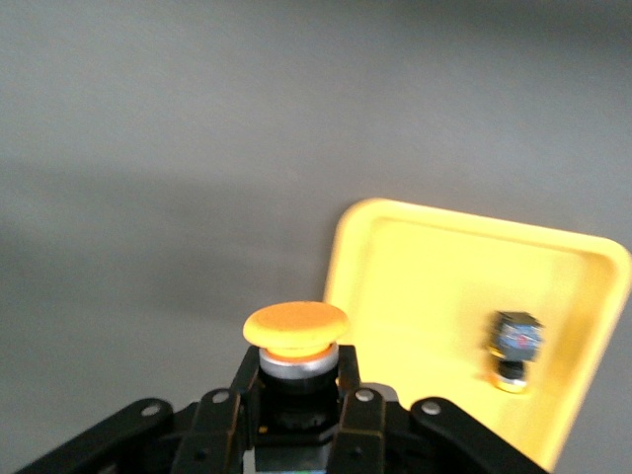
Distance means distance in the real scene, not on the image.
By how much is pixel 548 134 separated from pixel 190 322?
15.69 inches

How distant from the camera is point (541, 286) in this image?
0.378 metres

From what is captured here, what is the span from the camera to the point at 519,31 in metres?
0.318

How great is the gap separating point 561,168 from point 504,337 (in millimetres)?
167

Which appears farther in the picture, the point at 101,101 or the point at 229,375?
the point at 229,375

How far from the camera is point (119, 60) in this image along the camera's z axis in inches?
13.53

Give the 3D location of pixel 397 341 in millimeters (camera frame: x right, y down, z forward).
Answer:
(83, 108, 403)

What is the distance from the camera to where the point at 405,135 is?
1.137 ft

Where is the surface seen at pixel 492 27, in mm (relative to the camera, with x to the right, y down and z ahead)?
(146, -178, 318)

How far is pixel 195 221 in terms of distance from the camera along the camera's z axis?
382 mm

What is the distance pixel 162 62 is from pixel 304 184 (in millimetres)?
168

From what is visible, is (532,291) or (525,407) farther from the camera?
(525,407)

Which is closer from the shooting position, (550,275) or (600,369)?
(550,275)

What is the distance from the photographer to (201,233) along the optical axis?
1.263ft

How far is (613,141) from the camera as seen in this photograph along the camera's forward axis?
1.106 feet

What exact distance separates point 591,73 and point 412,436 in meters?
0.359

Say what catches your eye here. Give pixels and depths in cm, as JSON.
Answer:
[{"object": "yellow-capped button switch", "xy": [294, 341], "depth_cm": 13.1}]

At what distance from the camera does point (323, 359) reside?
13.6 cm
